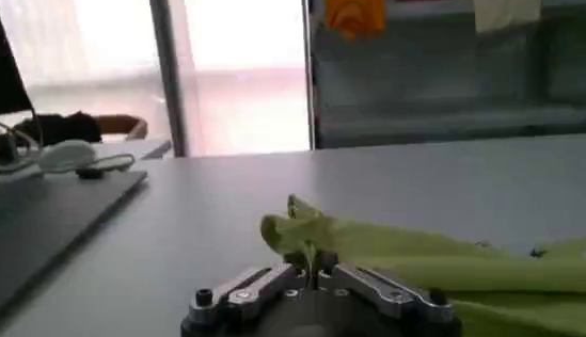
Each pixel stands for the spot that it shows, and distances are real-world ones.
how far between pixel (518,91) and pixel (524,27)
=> 252 mm or so.
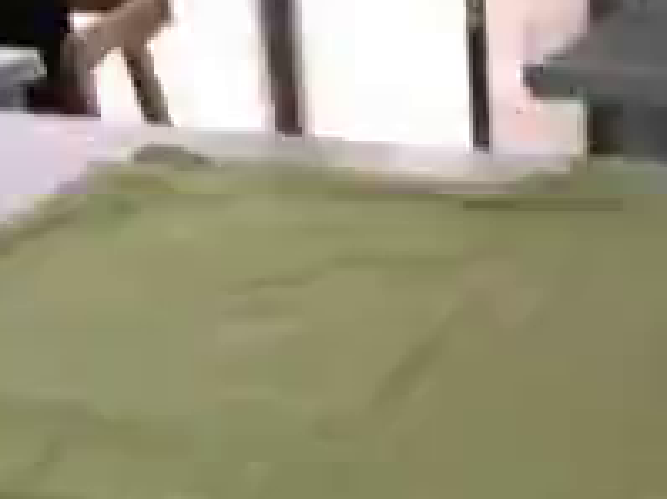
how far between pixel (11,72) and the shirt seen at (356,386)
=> 806 mm or so.
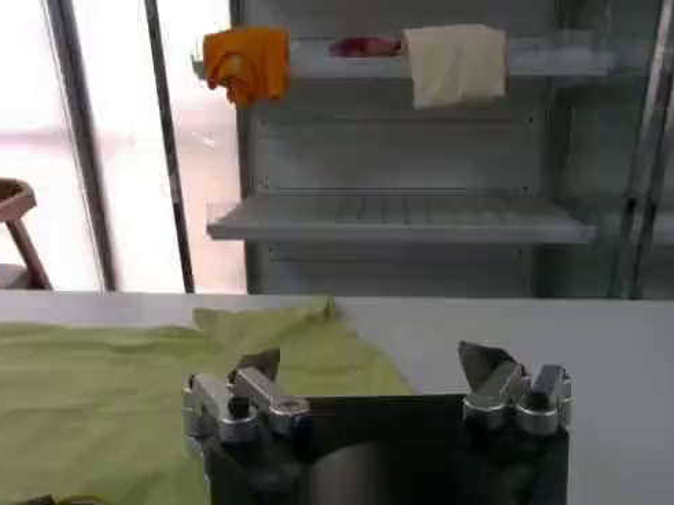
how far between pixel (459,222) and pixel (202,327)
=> 740 mm or so.
